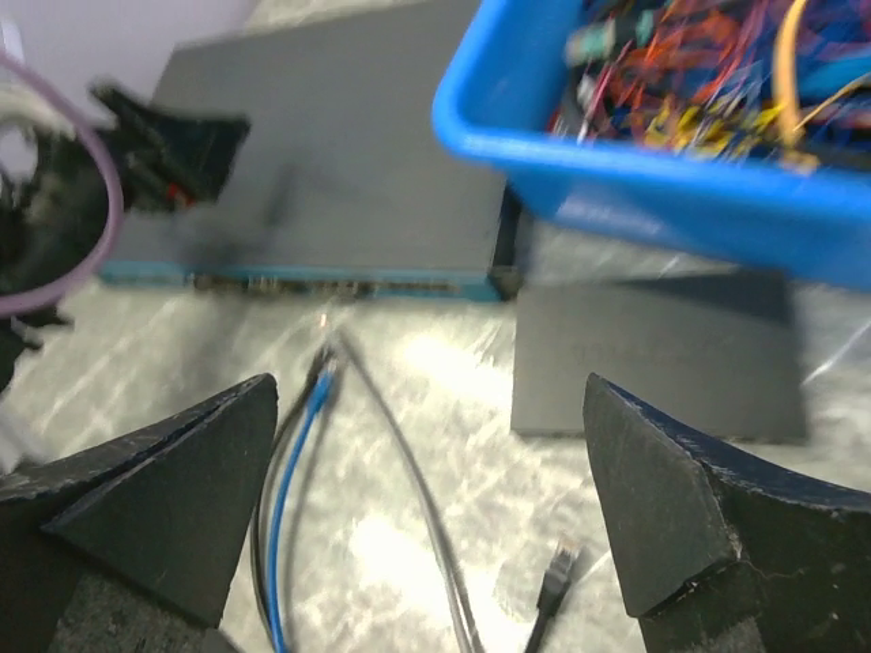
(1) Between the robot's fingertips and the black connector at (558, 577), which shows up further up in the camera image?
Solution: In the camera image, the robot's fingertips appear further up.
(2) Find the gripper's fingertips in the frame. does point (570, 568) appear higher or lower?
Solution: Point (570, 568) is lower in the frame.
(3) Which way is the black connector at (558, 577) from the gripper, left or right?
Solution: The answer is right.
